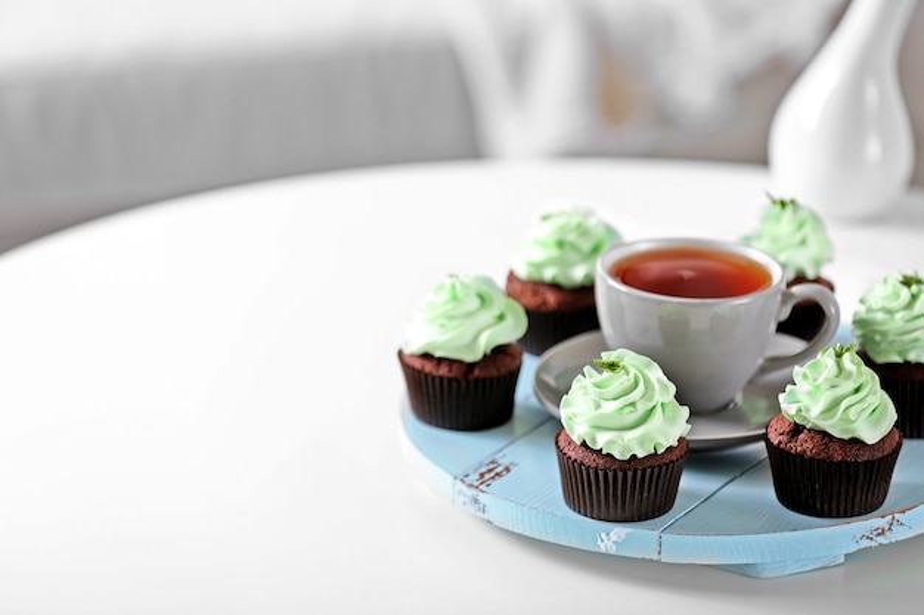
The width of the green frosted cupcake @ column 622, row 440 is 64 mm.
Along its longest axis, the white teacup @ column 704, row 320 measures 127 mm.
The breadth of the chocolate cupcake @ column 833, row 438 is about 66 mm.
